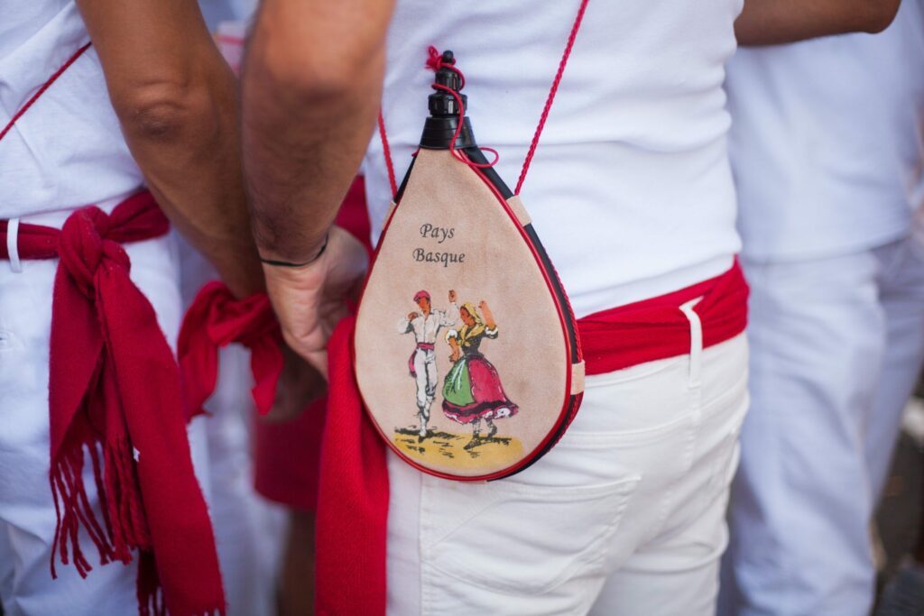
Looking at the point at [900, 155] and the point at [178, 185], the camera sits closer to the point at [178, 185].
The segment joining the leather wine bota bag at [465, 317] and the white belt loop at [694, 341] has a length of 7.0 inches.
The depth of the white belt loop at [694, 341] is 33.2 inches.
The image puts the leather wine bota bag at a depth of 31.2 inches.
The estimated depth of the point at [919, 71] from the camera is 45.0 inches.
